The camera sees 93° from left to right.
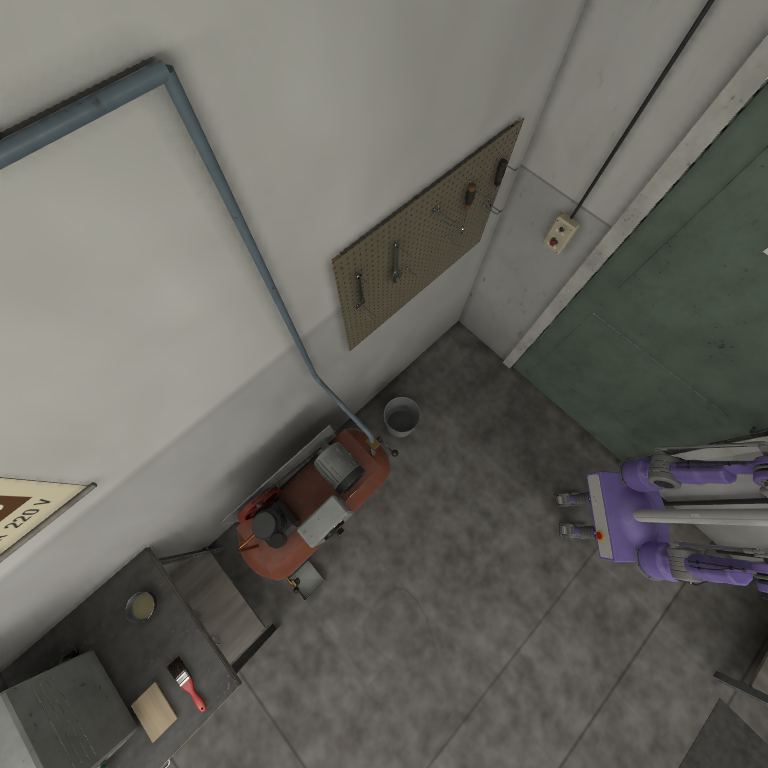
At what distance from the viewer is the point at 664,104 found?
111.5 centimetres

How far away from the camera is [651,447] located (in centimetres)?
220.6

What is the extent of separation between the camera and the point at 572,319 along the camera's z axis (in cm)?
198.7

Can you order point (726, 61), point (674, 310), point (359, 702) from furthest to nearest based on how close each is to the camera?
point (359, 702), point (674, 310), point (726, 61)

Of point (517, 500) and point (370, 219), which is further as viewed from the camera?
point (517, 500)

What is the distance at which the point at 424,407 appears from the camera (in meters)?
2.661

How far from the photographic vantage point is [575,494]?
231.1 centimetres

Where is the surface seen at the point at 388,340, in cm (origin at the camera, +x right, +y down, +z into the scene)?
(2.5, -24.1, 200.9)

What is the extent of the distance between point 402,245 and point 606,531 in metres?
1.500

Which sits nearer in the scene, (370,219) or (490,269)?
(370,219)

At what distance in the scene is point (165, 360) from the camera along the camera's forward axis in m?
0.893

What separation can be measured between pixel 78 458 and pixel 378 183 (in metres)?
1.062

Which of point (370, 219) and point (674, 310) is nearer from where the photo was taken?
point (370, 219)

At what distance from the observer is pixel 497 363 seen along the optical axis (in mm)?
2781

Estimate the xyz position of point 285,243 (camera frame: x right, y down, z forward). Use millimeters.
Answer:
(-246, -350, 905)

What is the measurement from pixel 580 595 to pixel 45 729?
2.559 m

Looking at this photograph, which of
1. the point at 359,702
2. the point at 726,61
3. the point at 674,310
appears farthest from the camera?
the point at 359,702

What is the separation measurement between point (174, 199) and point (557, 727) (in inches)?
117.24

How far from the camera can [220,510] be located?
200.5 cm

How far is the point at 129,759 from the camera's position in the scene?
1.364 m

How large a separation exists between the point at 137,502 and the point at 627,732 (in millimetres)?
2818

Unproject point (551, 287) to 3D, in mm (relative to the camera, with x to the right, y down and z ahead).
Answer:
(899, -518, 1946)

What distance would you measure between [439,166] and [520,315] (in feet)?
4.440
